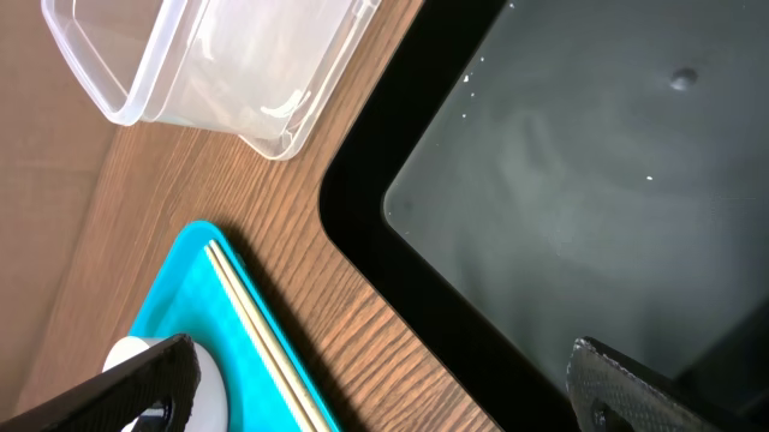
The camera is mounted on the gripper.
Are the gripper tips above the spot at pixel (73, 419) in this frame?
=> Yes.
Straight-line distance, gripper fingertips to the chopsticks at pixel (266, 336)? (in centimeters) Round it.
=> About 19 centimeters.
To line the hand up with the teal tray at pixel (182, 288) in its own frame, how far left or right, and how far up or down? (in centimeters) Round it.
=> Left by 18 centimeters / down by 13 centimeters.
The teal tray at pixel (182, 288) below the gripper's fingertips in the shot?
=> No.
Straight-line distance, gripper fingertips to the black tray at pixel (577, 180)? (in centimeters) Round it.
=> About 12 centimeters.
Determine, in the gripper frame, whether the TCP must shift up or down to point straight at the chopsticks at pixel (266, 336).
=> Down.
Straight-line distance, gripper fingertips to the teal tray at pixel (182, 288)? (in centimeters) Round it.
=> About 30 centimeters.
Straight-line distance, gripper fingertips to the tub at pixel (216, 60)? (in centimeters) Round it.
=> About 17 centimeters.
